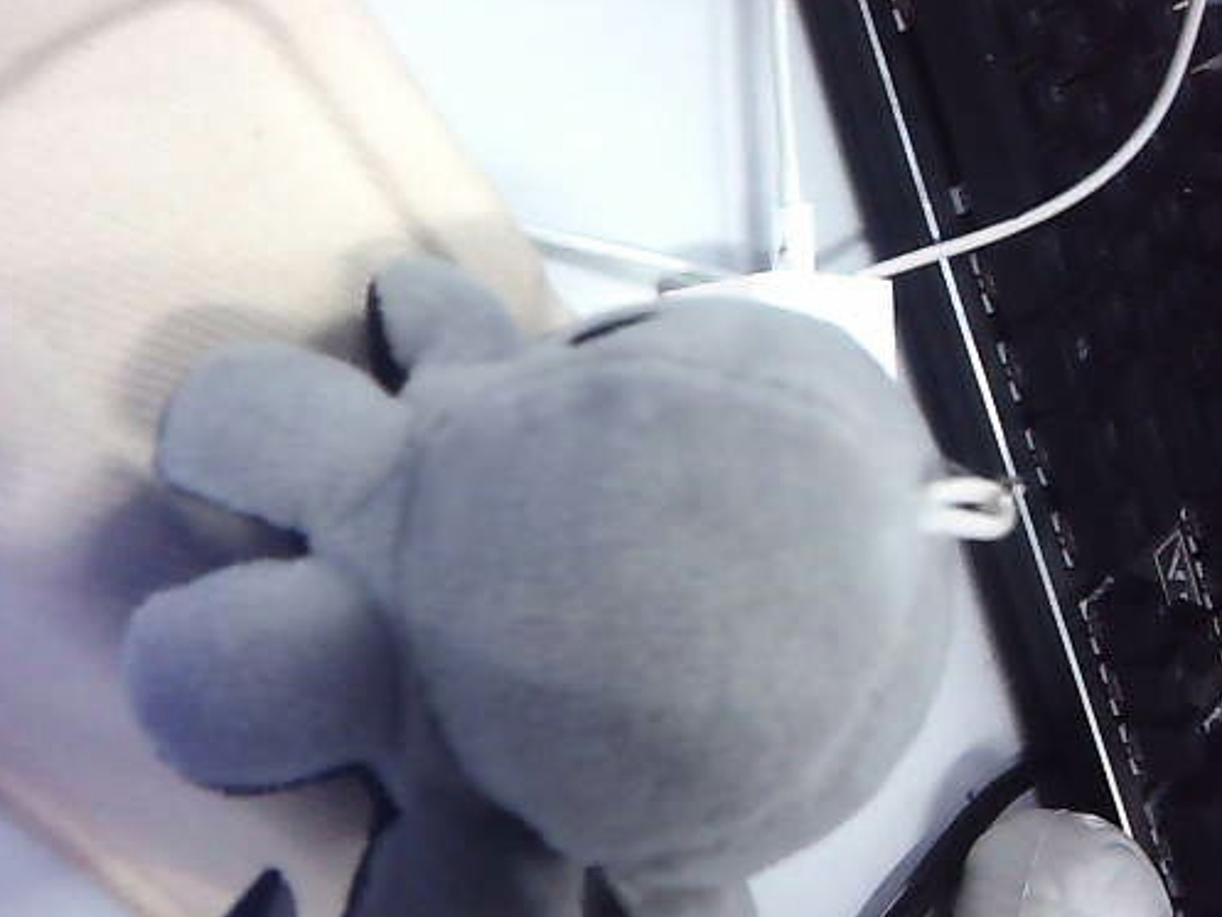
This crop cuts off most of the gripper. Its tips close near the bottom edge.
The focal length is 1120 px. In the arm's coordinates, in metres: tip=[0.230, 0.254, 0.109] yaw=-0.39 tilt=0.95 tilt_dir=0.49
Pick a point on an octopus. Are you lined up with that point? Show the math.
Octopus: pixel (645, 596)
Spot straight below the gripper: (415, 872)
Error right in the image: about 0.008 m
Error up in the image: about 0.024 m
Image right, in the arm's axes = (cos(yaw), sin(yaw)) = (cos(-0.39), sin(-0.39)) = (0.925, -0.380)
Image up, in the arm's axes = (-sin(yaw), cos(yaw)) = (0.380, 0.925)
Move = error right * image right + error up * image up = 0.008 * (0.925, -0.380) + 0.024 * (0.380, 0.925) = (0.017, 0.019) m
Target = tip + move = (0.230, 0.254) + (0.017, 0.019) = (0.247, 0.273) m
Length of the move = sqrt(0.017^2 + 0.019^2) = 0.025 m
Lined up (within 0.02 m)? 0.025 >= 0.02, so no
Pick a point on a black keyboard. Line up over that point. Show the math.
Black keyboard: pixel (1115, 227)
Spot straight below the gripper: (415, 872)
Error right in the image: about 0.233 m
Error up in the image: about 0.119 m
Image right, in the arm's axes = (cos(yaw), sin(yaw)) = (cos(-0.39), sin(-0.39)) = (0.925, -0.380)
Image up, in the arm's axes = (-sin(yaw), cos(yaw)) = (0.380, 0.925)
Move = error right * image right + error up * image up = 0.233 * (0.925, -0.380) + 0.119 * (0.380, 0.925) = (0.261, 0.022) m
Target = tip + move = (0.230, 0.254) + (0.261, 0.022) = (0.491, 0.276) m
Length of the move = sqrt(0.261^2 + 0.022^2) = 0.262 m
Lined up to begin with (within 0.02 m)? 0.262 >= 0.02, so no
